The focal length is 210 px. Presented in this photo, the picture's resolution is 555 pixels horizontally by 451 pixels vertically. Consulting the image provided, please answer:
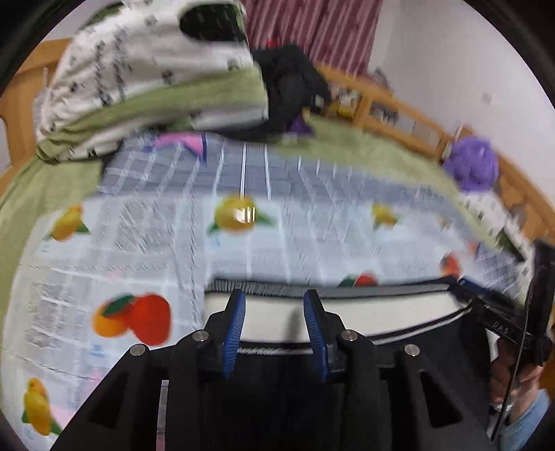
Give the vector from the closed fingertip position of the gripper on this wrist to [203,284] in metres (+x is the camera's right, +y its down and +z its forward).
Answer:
(-0.068, 0.008, 0.067)

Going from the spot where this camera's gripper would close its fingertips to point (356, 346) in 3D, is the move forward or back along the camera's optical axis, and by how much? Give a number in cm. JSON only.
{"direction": "back", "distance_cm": 6.0}

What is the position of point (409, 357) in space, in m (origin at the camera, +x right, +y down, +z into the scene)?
(0.052, 0.044, 0.060)

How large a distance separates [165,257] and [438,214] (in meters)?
0.61

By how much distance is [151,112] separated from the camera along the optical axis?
311 mm

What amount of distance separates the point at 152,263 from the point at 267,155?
1.014 ft

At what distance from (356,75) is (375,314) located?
2549mm

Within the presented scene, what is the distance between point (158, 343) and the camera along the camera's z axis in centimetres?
14.7

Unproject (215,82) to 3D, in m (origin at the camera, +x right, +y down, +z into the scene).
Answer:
(-0.115, -0.310, 0.322)

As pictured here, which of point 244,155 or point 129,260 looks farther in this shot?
point 244,155

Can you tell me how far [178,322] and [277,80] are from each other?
595 mm

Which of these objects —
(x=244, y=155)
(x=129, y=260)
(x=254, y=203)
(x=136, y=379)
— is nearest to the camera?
(x=136, y=379)

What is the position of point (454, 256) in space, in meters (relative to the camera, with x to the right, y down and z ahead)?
(0.388, 0.033, 0.335)

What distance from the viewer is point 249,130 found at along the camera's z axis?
0.42 meters

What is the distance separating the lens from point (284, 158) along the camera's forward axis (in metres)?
0.43

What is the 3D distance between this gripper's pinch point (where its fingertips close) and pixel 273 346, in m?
0.04

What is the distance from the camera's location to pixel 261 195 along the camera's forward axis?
0.31 metres

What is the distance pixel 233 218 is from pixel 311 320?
18.9 centimetres

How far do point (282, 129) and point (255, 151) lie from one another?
0.14m

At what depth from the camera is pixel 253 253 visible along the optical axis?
23.7 centimetres

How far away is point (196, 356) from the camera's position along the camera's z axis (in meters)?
0.07

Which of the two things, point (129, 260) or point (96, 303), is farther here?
point (129, 260)

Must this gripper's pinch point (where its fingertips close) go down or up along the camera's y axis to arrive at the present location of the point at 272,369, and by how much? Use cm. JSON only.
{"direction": "down", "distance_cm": 5.2}

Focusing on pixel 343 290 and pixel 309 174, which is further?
pixel 309 174

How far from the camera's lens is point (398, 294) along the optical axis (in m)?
0.18

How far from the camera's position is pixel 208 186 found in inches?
12.47

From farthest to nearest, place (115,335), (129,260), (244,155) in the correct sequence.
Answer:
(244,155), (129,260), (115,335)
